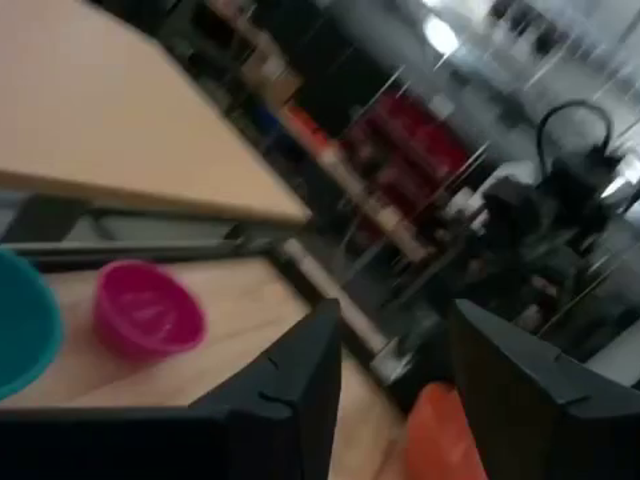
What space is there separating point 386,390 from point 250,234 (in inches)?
14.62

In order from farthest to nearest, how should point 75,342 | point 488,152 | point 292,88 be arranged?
point 488,152, point 292,88, point 75,342

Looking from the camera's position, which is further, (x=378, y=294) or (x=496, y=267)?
(x=378, y=294)

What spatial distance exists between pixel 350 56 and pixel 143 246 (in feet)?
13.50

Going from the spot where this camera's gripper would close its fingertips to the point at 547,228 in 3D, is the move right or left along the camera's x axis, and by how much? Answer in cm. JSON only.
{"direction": "right", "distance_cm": 23.4}

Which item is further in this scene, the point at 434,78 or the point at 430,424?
the point at 434,78

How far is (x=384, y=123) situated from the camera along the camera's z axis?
415.7 cm

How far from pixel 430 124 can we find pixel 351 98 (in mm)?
824

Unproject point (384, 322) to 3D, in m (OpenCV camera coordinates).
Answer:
(0.528, 0.660, 3.440)

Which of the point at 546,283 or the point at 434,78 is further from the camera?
the point at 434,78

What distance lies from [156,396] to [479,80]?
4.17 meters

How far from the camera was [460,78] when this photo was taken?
3937 mm

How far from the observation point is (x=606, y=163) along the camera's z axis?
1.441 ft

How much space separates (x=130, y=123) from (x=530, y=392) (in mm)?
815

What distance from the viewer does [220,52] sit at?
3.74m

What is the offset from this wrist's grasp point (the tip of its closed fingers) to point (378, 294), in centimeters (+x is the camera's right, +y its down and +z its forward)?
(46.9, 42.8, 345.2)

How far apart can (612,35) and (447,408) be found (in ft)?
11.49

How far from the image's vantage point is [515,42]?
11.641 feet

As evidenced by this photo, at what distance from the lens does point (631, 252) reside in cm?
388.9

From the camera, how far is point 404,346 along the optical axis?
88.7 cm

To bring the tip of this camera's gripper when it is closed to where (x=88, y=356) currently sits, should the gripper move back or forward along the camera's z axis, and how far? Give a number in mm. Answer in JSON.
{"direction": "forward", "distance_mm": 302}

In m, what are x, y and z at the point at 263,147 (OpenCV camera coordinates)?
(-0.449, -0.754, 3.586)

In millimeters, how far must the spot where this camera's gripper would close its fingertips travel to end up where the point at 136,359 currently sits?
373

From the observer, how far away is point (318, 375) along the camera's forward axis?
0.240 ft

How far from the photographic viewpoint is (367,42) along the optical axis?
4176 millimetres

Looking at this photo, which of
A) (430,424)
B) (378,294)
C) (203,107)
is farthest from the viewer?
(378,294)

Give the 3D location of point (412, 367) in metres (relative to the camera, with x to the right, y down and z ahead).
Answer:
(0.167, 0.228, 0.759)
